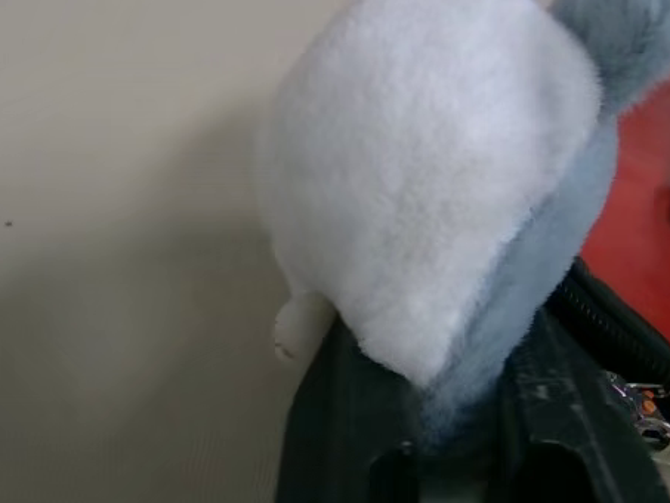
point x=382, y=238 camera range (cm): 7
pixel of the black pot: no black pot visible
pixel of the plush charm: x=445, y=176
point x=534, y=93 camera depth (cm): 6
